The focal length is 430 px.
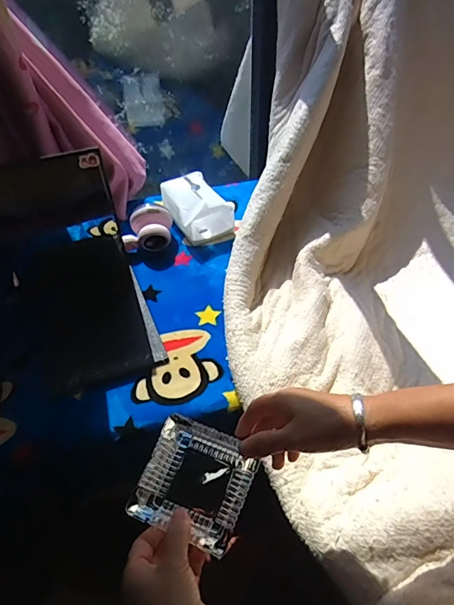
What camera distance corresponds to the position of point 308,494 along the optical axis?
0.518 metres

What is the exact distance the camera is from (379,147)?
792 mm

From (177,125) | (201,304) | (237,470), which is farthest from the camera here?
(177,125)

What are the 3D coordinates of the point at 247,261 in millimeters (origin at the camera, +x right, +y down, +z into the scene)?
(33, -63, 688)

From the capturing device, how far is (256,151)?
1066mm

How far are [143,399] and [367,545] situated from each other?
1.147ft

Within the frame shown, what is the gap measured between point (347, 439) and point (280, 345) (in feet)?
0.945

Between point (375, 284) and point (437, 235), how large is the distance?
0.654 ft

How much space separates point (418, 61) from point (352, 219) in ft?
1.317

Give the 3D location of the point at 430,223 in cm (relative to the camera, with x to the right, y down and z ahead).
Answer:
(42.3, -16.2, 89.0)

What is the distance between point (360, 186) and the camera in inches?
30.98

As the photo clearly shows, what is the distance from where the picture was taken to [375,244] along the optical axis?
0.817 m

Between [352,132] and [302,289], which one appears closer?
[302,289]

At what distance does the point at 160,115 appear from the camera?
3.653 feet

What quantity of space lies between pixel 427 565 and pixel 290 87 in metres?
0.767

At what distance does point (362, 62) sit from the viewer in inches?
31.49

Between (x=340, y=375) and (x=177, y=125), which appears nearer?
(x=340, y=375)

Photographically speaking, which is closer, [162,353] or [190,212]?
[162,353]

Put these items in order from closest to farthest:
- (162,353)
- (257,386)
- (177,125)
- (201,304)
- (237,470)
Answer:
(237,470), (257,386), (162,353), (201,304), (177,125)

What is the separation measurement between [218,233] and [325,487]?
0.507m

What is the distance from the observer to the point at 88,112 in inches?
32.77

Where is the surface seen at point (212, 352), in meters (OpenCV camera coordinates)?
(-0.022, 0.079, 0.673)

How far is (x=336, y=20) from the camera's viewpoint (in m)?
0.748
